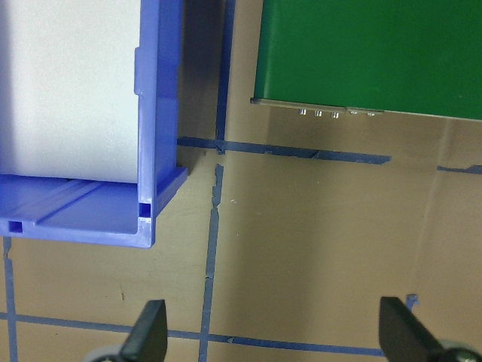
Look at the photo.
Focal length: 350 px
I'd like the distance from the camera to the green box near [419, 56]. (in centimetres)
roughly 28.3 centimeters
